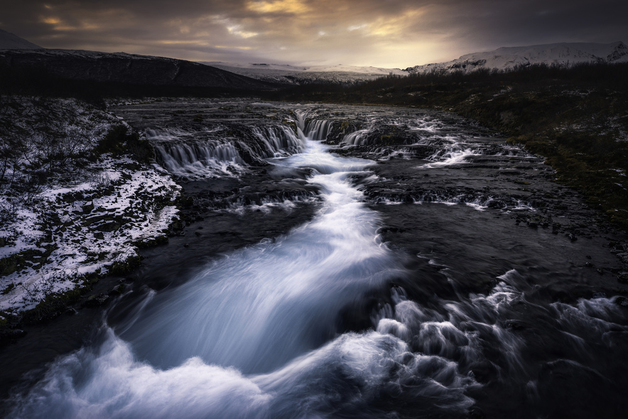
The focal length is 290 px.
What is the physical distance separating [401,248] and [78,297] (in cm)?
801

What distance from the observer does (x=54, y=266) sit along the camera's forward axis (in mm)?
6414

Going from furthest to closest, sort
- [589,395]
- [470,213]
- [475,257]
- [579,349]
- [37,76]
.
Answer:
[37,76] → [470,213] → [475,257] → [579,349] → [589,395]

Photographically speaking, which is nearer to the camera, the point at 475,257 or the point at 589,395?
the point at 589,395

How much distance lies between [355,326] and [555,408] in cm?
315

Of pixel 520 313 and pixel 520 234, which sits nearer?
pixel 520 313

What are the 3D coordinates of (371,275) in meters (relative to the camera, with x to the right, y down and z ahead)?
(1.49, 1.70, 7.43)

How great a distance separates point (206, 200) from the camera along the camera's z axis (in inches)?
452

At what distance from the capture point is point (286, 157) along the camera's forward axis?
19.2 m

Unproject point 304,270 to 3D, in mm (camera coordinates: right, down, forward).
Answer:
(-273, 1714, 8039)

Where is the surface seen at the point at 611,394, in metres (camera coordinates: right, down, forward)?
(4.37, 2.72, 4.21)

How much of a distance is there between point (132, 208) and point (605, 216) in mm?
15360

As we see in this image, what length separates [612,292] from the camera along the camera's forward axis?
6.16m

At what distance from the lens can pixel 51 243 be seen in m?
6.83

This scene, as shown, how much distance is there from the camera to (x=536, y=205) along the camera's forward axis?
10.4 meters

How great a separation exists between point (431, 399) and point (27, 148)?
13197 millimetres

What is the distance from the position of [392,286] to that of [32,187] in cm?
994

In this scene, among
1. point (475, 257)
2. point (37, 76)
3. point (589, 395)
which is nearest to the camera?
point (589, 395)

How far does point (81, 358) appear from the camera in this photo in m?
4.99

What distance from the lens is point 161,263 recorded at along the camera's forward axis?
7652 mm

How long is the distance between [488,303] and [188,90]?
258 feet

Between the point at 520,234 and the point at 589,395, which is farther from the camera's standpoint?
the point at 520,234

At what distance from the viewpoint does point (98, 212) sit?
838cm
